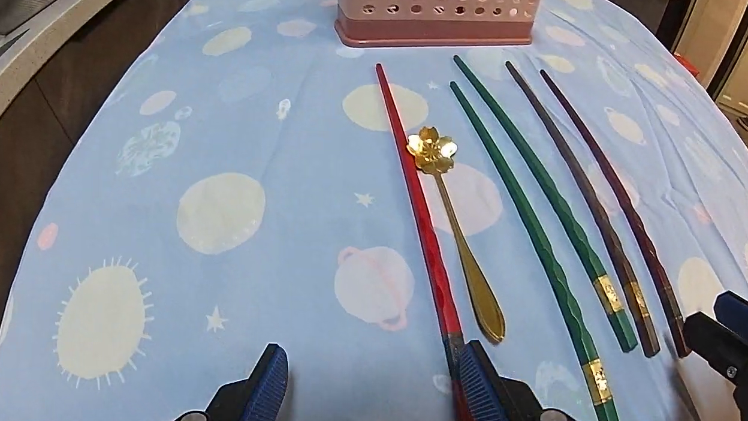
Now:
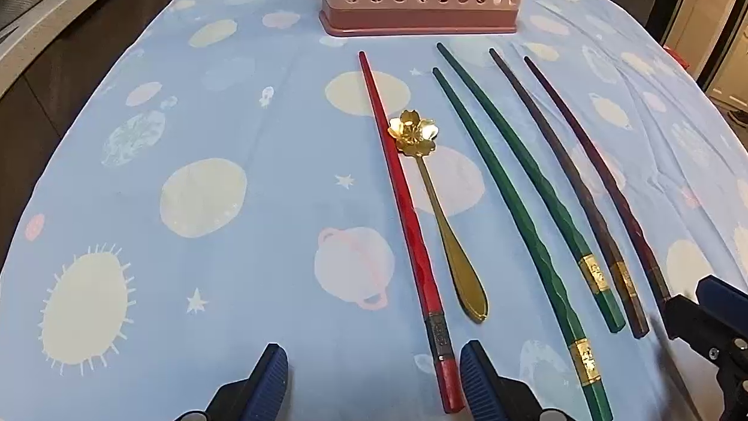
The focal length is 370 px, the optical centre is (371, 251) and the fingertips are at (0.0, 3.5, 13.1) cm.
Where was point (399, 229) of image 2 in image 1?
[418, 249]
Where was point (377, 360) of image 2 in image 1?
[395, 379]
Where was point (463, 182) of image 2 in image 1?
[482, 201]
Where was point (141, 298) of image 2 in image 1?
[159, 315]
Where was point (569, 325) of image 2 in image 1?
[582, 345]
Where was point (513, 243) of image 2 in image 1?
[530, 264]
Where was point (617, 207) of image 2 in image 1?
[631, 225]
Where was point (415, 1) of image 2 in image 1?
[431, 12]
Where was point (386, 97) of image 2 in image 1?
[404, 112]
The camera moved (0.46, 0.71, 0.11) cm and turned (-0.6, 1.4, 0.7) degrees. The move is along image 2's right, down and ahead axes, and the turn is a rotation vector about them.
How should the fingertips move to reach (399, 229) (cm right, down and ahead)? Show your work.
In image 1: (418, 249)
Lens distortion: small
Corrected for the turn = (418, 249) rotated by (0.6, -1.4, -0.7) degrees = (409, 245)
Parallax in y = 245 - 229 = 16 px
Pixels from centre = 245 - 251 = -6 px
Depth = (focal length * move down - pixels from centre * move ahead) / parallax = (370 * 0.71 - (-6) * 0.11) / 16 = (262.7 - (-0.66)) / 16 = 263.36 / 16 = 16.5 cm
Right of the camera = (x - centre x) * depth / focal length = (399 - 371) * 16.5 / 370 = 1.2 cm
Down from the camera = (y - centre y) * depth / focal length = (229 - 251) * 16.5 / 370 = -1.0 cm
From the fingertips = (right, down, depth) - fingertips = (1.2, -1.0, 16.5) - (0.0, 3.5, 13.1) = (1.2, -4.5, 3.4) cm
Between the fingers? no
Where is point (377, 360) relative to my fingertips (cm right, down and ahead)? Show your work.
In image 1: (395, 379)
Lens distortion: too large to triangulate
Depth ~ 13.7 cm
Right of the camera ~ 0.2 cm
Down from the camera ~ 4.2 cm
From the fingertips = (right, down, depth) - fingertips = (0.2, 4.2, 13.7) - (0.0, 3.5, 13.1) = (0.2, 0.7, 0.6) cm
Between the fingers? yes
